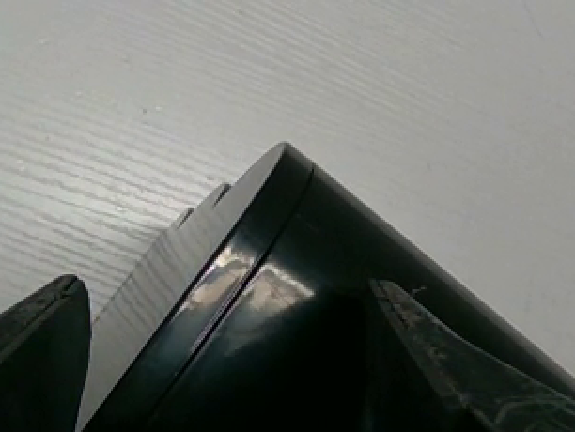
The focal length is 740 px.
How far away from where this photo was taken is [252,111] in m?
0.348

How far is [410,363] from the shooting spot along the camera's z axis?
4.07 inches

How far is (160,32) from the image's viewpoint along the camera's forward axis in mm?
339

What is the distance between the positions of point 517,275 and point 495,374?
30.1 centimetres

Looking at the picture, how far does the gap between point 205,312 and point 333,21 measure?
0.249 meters

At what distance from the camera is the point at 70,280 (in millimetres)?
142

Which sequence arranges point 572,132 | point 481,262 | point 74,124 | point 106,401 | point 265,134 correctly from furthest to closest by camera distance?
point 572,132 > point 481,262 > point 265,134 > point 74,124 > point 106,401

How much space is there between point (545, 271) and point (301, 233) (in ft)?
0.867

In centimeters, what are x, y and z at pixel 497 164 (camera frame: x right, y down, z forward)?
(10.8, -2.7, 38.7)

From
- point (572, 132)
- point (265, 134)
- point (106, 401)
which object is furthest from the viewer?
point (572, 132)

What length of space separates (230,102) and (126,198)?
0.219ft

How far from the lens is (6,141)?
311mm

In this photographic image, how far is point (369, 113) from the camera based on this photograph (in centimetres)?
36.7

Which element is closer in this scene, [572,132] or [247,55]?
[247,55]

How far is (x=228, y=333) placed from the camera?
149 millimetres

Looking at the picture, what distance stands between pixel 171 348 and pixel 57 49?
21.8cm

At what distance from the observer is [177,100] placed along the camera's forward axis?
1.107 ft

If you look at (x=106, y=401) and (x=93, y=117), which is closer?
(x=106, y=401)

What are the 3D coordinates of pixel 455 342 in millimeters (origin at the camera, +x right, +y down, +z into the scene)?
(24, 18, 107)

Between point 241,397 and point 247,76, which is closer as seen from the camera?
point 241,397

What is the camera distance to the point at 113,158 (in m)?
0.325

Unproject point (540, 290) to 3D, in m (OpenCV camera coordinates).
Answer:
(0.130, 0.038, 0.386)

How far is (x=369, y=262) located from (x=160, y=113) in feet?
0.637
